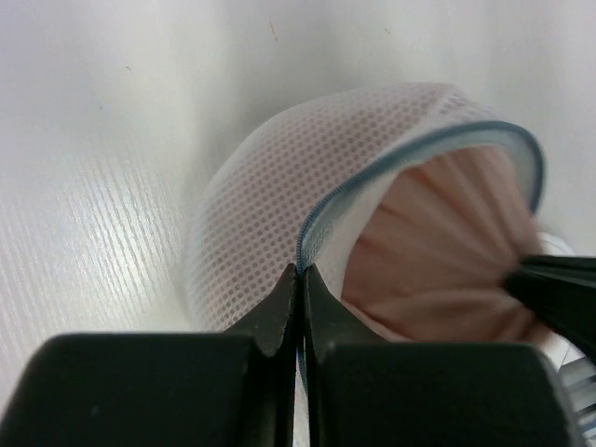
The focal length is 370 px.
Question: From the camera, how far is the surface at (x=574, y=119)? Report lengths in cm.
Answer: Roughly 28.6 centimeters

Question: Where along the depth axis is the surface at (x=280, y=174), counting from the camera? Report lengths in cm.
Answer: Roughly 17.5 centimeters

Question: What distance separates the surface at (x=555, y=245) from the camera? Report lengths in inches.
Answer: Roughly 11.7 inches

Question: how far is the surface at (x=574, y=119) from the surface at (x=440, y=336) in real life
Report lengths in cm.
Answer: Roughly 22.3 centimeters

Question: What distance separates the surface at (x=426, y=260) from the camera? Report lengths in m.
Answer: Roughly 0.194 meters

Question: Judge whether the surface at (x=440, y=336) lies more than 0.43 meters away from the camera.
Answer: No

